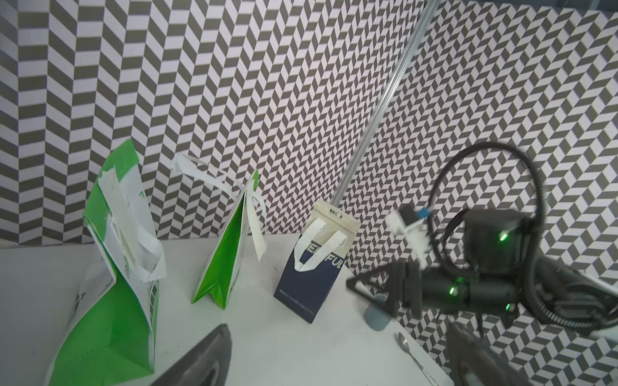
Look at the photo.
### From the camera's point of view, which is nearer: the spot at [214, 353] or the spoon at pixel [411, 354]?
The spot at [214, 353], by the look of it.

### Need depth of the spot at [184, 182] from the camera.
It's roughly 52.7 centimetres from the lens.

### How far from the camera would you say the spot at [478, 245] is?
25.2 centimetres or so.

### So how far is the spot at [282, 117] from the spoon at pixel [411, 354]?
72.4 centimetres

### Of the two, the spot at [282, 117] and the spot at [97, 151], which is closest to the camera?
I'd say the spot at [97, 151].

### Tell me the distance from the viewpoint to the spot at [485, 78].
Approximately 62.6 centimetres.

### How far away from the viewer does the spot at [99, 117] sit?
It's about 37.6 centimetres away.

